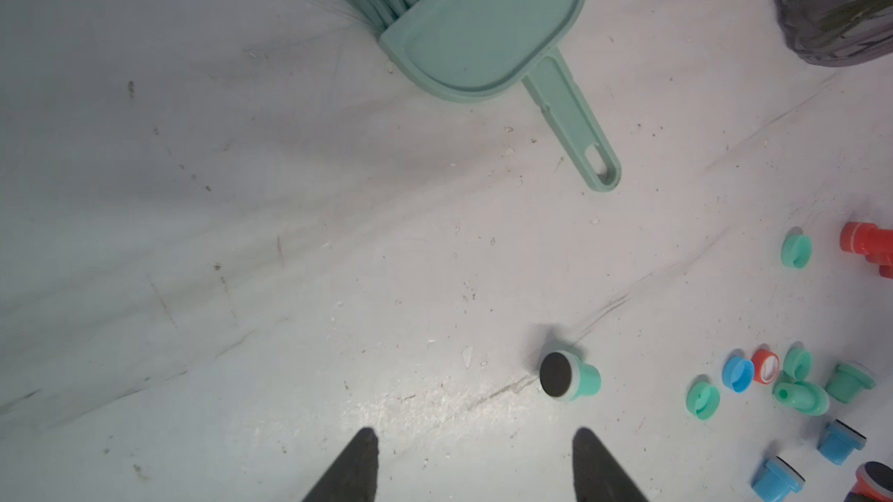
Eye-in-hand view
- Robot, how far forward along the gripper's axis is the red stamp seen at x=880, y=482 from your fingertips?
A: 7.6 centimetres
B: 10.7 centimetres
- B
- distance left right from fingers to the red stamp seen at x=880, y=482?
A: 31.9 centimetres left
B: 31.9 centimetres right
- B
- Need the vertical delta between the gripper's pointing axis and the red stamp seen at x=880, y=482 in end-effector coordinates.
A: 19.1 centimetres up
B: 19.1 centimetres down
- B
